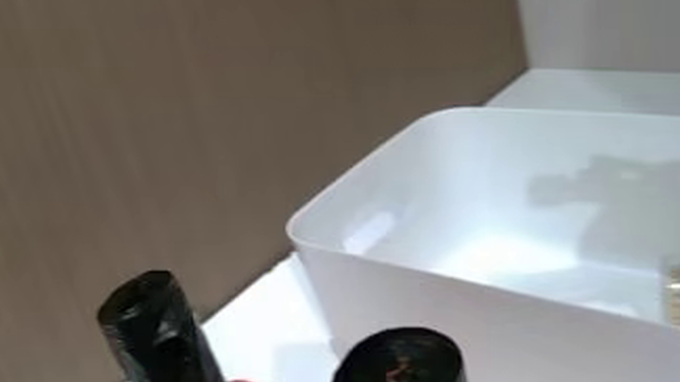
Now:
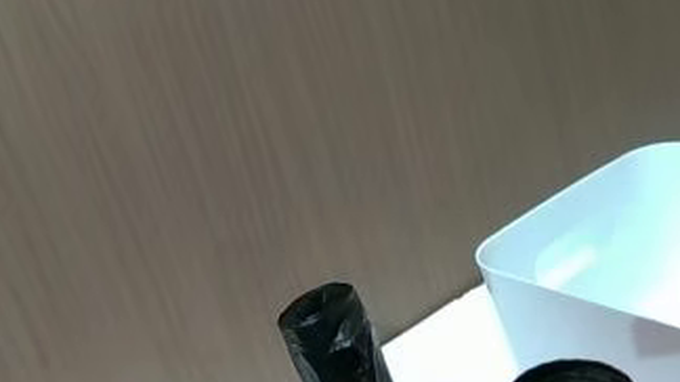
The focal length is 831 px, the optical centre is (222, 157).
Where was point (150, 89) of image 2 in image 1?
out of view
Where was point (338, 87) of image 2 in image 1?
[141, 67]
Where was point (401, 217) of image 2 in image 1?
[210, 196]
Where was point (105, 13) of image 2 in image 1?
out of view
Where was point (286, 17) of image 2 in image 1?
out of view
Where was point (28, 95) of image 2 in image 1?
out of view
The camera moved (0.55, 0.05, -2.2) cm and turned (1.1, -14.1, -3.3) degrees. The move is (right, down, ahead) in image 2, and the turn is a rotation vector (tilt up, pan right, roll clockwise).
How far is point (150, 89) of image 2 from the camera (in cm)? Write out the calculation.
In image 1: out of view, so can't triangulate
Estimated depth ~ 55.6 cm
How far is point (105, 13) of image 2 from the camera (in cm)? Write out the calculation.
In image 1: out of view, so can't triangulate
Estimated depth ~ 53.7 cm
